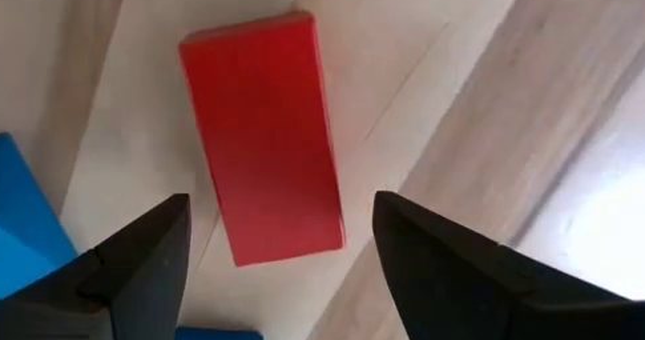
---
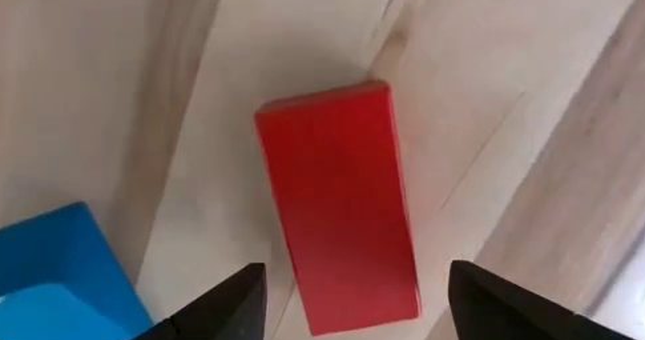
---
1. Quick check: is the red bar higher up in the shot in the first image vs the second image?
yes
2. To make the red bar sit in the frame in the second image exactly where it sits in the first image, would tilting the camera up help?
no
